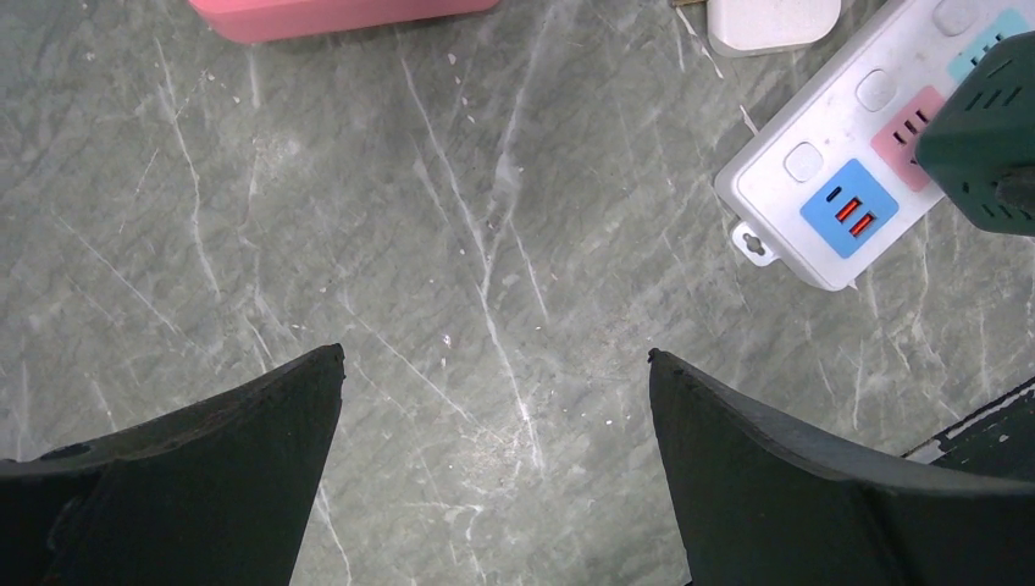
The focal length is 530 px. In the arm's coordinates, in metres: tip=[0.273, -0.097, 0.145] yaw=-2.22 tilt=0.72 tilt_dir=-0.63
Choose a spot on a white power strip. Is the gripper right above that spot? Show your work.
White power strip: pixel (824, 186)
Spot straight below the gripper: (509, 285)
Offset right in the picture ≈ 0.144 m
Offset up in the picture ≈ 0.053 m
Picture right, in the arm's axes = (cos(yaw), sin(yaw)) = (cos(-2.22), sin(-2.22)) = (-0.605, -0.797)
Picture up, in the arm's axes = (-sin(yaw), cos(yaw)) = (0.797, -0.605)
Move = offset right * picture right + offset up * picture up = 0.144 * (-0.605, -0.797) + 0.053 * (0.797, -0.605) = (-0.045, -0.147) m
New position = tip + move = (0.273, -0.097) + (-0.045, -0.147) = (0.228, -0.244) m
Distance to move = sqrt((-0.045)^2 + (-0.147)^2) = 0.154 m
Lined up (within 0.02 m)? 0.154 >= 0.02, so no
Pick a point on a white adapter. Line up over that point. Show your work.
White adapter: pixel (756, 27)
Spot straight below the gripper: (509, 285)
Offset right in the picture ≈ 0.113 m
Offset up in the picture ≈ 0.123 m
Picture right, in the arm's axes = (cos(yaw), sin(yaw)) = (cos(-2.22), sin(-2.22)) = (-0.605, -0.797)
Picture up, in the arm's axes = (-sin(yaw), cos(yaw)) = (0.797, -0.605)
Move = offset right * picture right + offset up * picture up = 0.113 * (-0.605, -0.797) + 0.123 * (0.797, -0.605) = (0.030, -0.164) m
New position = tip + move = (0.273, -0.097) + (0.030, -0.164) = (0.303, -0.261) m
Distance to move = sqrt(0.030^2 + (-0.164)^2) = 0.167 m
Already lined up (within 0.02 m)? 0.167 >= 0.02, so no
